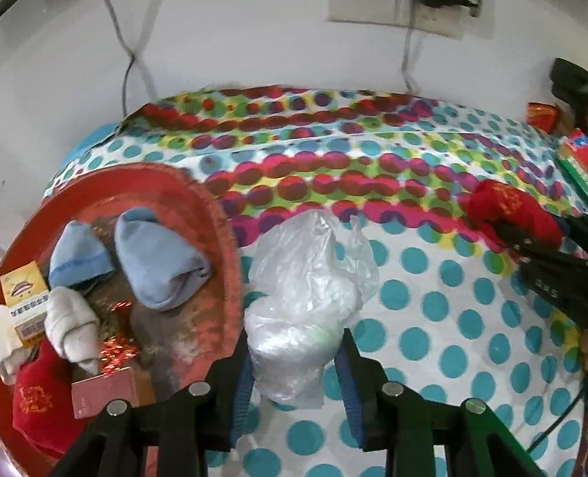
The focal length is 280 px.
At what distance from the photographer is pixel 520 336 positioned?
164 mm

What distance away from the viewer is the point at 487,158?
281 millimetres

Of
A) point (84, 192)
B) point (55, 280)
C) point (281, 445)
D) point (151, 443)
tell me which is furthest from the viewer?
point (84, 192)

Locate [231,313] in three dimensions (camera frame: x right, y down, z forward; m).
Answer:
(-0.037, 0.043, 0.156)

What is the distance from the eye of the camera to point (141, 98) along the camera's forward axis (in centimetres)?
33.1

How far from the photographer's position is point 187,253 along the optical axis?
18.7cm

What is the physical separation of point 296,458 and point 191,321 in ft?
0.406

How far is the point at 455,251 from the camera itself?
213 mm

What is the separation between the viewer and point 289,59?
0.309 meters

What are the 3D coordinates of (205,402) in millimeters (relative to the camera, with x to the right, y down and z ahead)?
(-25, 45, 66)

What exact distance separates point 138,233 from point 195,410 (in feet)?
0.515

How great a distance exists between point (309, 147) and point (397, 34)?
20.2 cm

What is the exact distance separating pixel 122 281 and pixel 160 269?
7.6 cm

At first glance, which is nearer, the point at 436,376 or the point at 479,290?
the point at 436,376

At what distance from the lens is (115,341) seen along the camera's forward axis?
172 mm

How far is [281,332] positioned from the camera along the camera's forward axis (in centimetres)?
9.7

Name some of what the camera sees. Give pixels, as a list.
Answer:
- round red tray (218, 238)
- crumpled clear plastic bag (305, 301)

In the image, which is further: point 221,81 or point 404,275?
point 221,81
